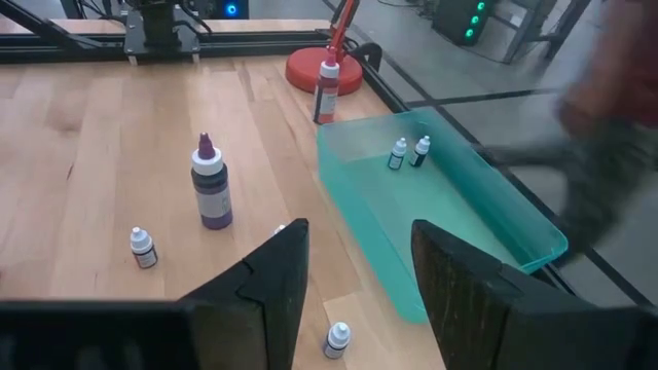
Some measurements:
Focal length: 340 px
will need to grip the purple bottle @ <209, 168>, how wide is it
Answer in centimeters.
3.2 centimetres

